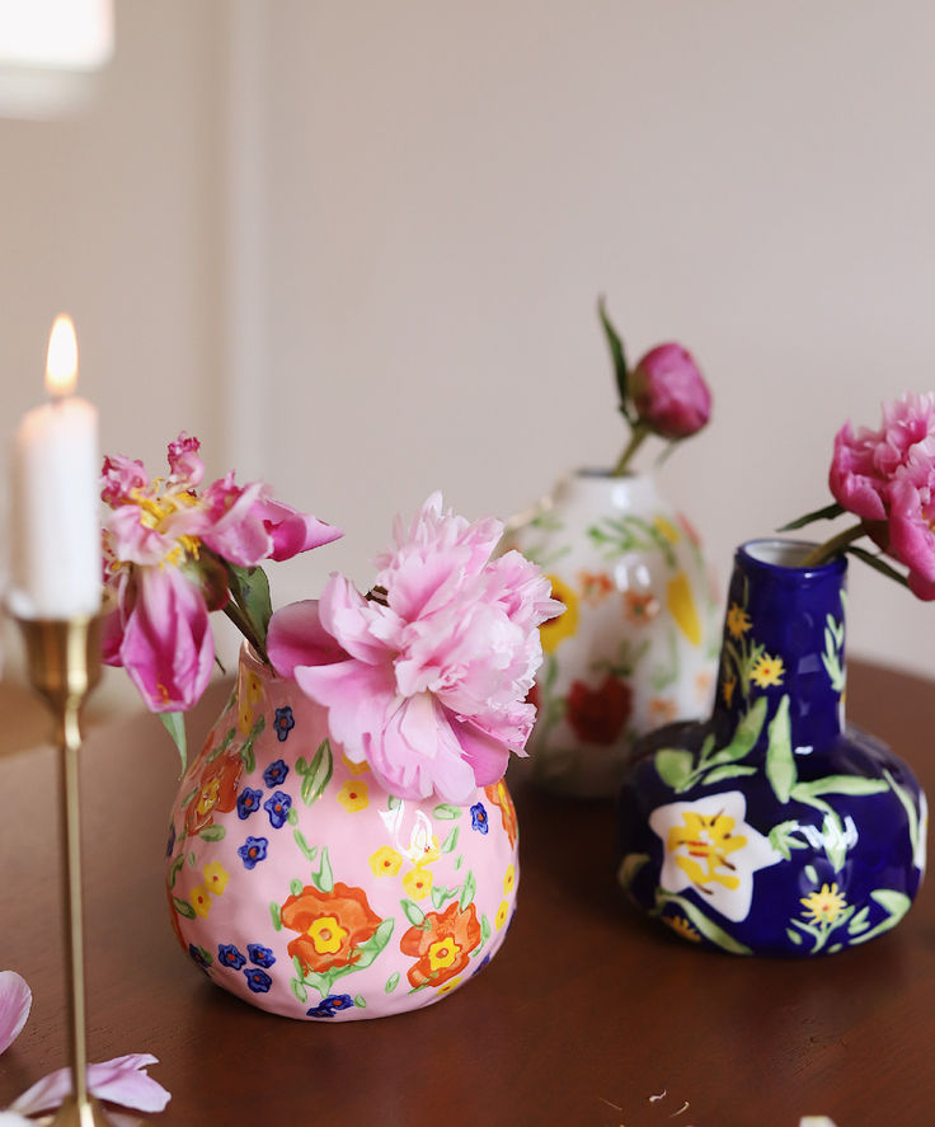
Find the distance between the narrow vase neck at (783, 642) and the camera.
677 mm
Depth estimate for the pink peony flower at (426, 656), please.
575 mm
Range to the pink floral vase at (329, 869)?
601 mm
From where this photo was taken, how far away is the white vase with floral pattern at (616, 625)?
792 mm
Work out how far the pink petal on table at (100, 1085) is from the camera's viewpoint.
580 mm
